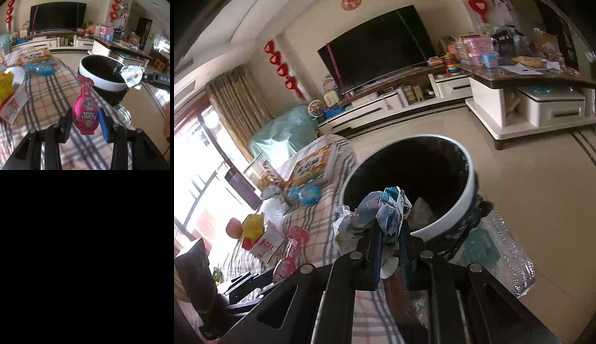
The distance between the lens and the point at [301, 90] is 180.9 cm.
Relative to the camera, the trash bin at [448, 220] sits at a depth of 15.3 cm.
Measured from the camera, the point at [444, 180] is 28.8 cm away.
